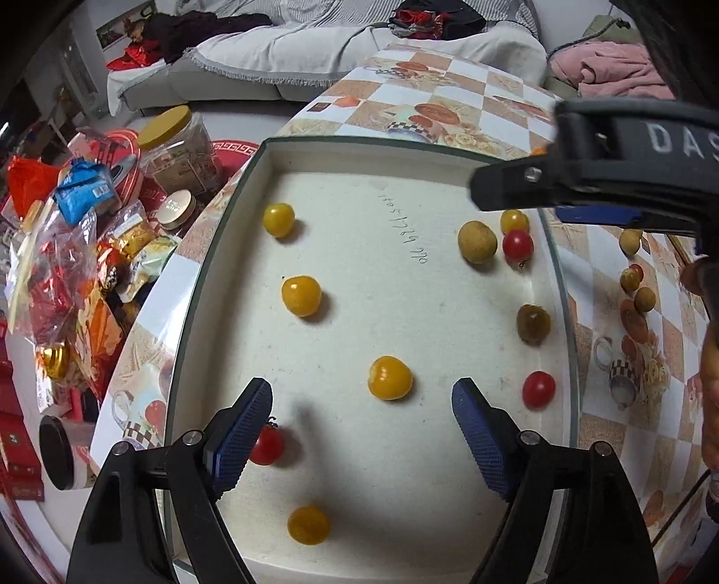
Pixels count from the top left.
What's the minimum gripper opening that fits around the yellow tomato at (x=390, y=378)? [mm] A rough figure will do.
23
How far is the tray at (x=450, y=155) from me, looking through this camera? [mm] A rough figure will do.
179
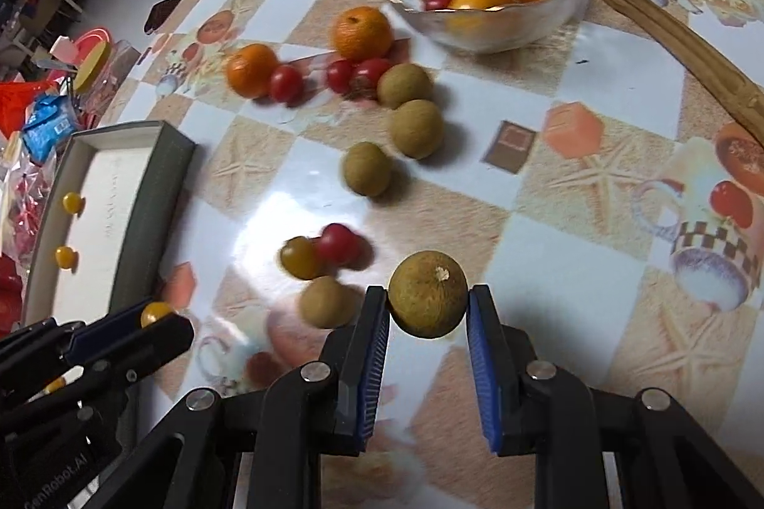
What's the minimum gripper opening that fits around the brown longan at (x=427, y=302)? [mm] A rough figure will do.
24
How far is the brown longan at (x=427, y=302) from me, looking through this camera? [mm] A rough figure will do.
109
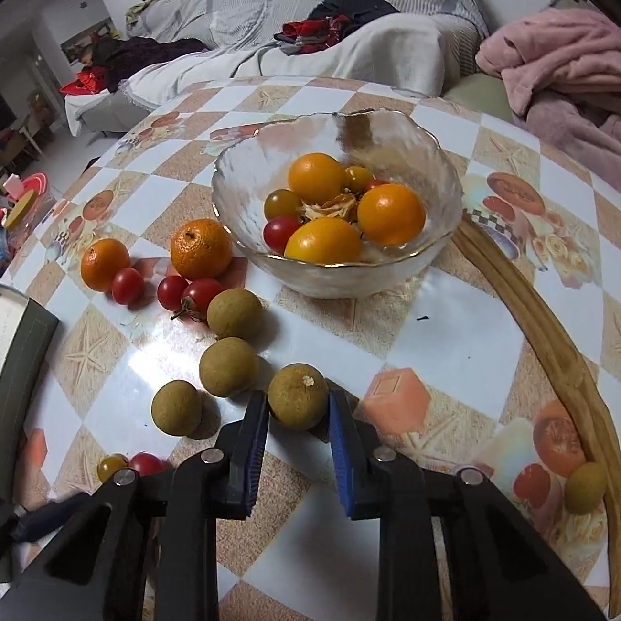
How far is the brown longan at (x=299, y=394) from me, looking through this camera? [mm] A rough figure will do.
110
